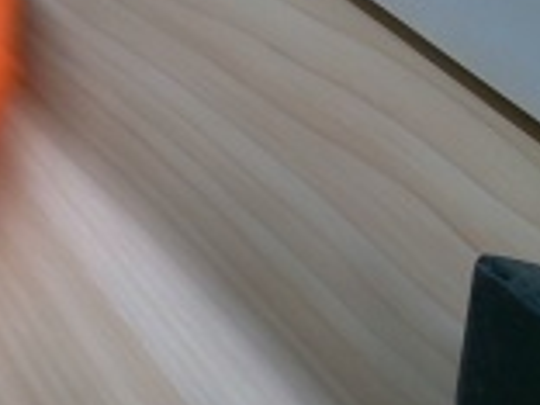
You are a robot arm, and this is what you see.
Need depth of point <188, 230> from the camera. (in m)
0.162 m
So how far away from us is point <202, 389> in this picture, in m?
0.143 m
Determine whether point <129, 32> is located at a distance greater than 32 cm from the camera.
no
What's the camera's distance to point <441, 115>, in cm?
18.5 cm
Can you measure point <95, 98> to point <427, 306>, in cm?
8.9 cm
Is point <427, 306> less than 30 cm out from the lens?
yes
